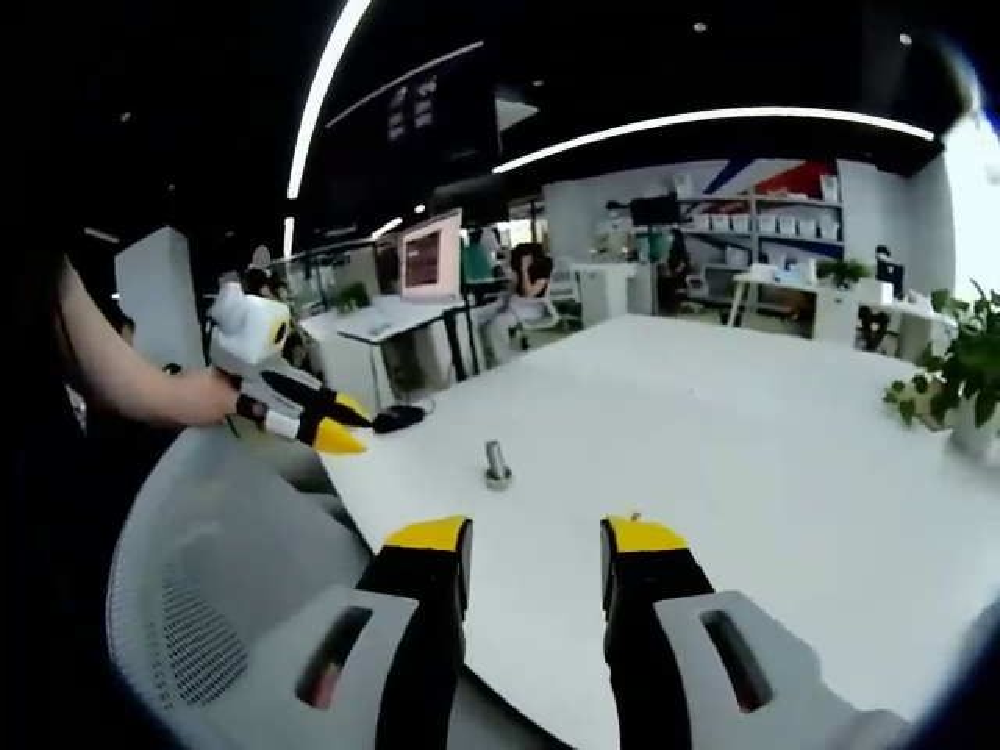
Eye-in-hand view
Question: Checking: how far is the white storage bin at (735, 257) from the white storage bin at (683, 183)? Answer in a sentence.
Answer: The white storage bin at (683, 183) lies at a distance from the white storage bin at (735, 257) of about 151 centimeters.

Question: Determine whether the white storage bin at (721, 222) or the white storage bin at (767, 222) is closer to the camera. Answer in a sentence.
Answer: In the depth comparison of the white storage bin at (721, 222) and the white storage bin at (767, 222), the closer one is the white storage bin at (767, 222).

